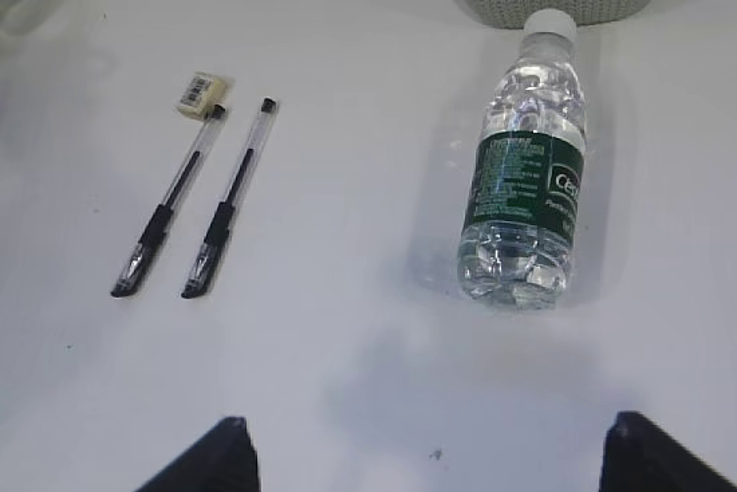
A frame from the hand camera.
grip width for the bottle:
6 centimeters
the pens vs the bottle farther:
the pens
the bottle span:
16 centimeters
